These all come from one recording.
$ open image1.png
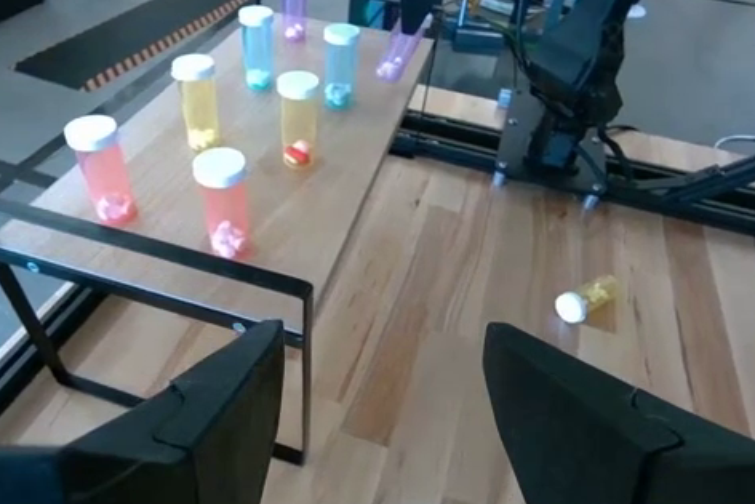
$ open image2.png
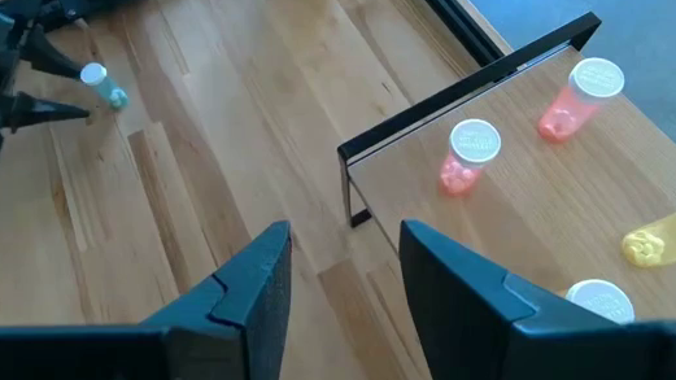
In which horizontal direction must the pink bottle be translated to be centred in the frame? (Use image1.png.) right
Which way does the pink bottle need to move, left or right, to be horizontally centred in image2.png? left
